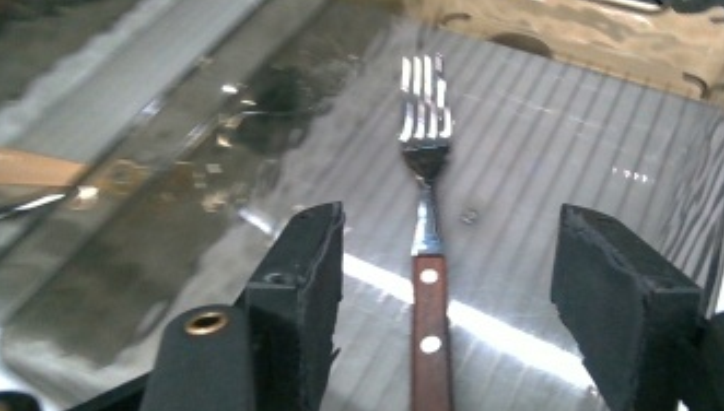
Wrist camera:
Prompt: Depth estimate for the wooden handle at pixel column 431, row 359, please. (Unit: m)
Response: 0.17 m

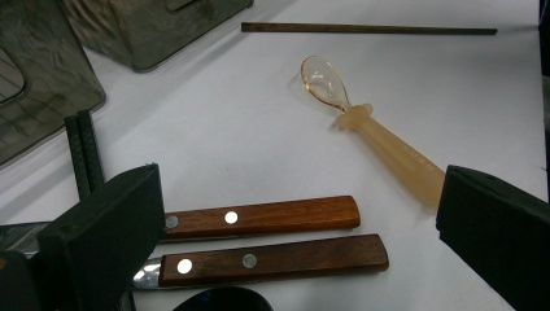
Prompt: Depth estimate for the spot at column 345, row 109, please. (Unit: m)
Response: 0.19 m

